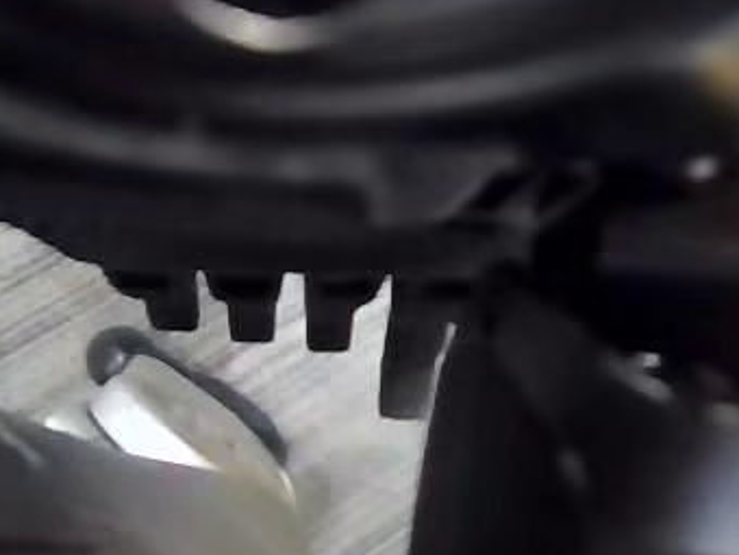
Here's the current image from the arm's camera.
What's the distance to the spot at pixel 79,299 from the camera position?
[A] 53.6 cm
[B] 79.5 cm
[A]
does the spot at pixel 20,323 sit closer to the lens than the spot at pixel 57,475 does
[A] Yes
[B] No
[B]
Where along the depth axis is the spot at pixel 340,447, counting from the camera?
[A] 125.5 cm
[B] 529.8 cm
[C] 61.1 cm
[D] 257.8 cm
[C]
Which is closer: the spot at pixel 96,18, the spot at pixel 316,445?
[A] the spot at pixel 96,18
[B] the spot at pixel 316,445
[A]
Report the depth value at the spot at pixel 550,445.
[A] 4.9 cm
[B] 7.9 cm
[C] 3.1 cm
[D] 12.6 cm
[A]
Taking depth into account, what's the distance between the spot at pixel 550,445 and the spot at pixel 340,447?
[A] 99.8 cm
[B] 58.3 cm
[B]
